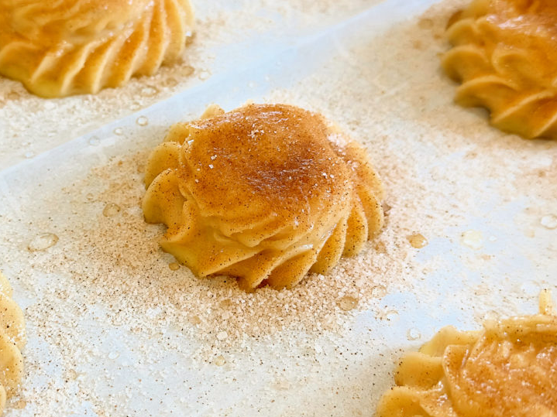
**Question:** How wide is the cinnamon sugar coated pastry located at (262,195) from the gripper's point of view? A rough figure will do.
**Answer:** 5 cm

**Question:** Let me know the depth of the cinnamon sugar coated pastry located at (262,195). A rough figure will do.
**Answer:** 28 cm

